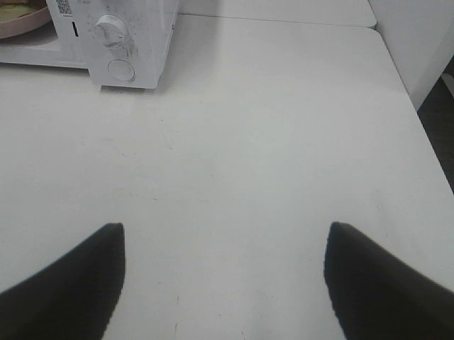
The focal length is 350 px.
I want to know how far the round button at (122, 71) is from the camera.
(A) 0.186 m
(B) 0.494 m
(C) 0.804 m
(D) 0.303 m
B
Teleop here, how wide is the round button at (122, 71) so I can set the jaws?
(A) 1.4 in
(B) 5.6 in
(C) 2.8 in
A
